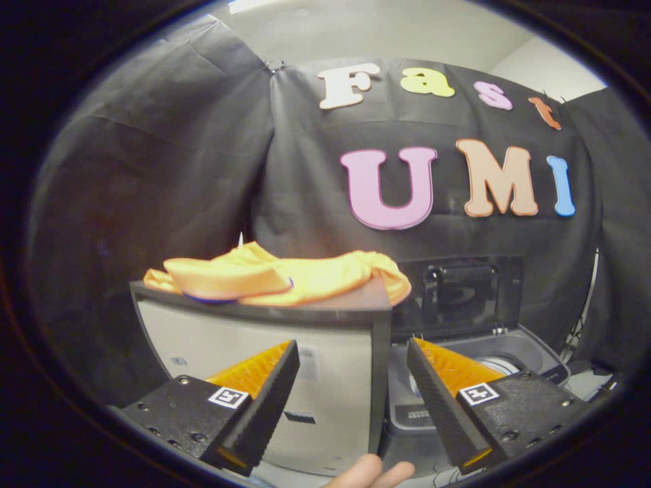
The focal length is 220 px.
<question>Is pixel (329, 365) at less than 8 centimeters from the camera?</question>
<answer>no</answer>
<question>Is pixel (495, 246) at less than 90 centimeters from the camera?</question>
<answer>yes</answer>
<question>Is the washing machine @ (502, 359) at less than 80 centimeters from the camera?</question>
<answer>yes</answer>
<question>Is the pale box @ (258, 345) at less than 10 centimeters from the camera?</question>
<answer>no</answer>
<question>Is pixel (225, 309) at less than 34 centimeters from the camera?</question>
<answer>yes</answer>
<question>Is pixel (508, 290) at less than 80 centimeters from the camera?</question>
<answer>yes</answer>
